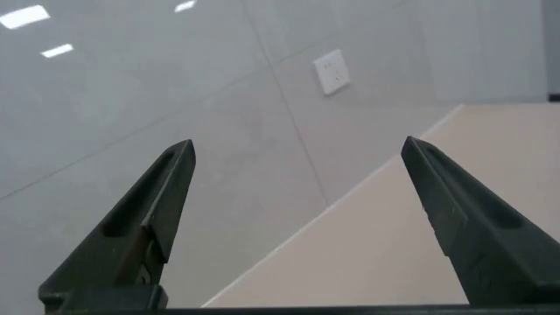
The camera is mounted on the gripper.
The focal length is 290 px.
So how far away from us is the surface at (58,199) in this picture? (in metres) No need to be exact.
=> Approx. 0.44 metres
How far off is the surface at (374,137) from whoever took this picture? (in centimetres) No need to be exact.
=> Approx. 78 centimetres
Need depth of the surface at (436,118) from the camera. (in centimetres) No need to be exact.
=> Approx. 92 centimetres
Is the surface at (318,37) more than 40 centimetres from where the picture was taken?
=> Yep
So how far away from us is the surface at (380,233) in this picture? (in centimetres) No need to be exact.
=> Approx. 59 centimetres
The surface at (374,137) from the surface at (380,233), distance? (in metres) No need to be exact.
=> Approx. 0.29 metres
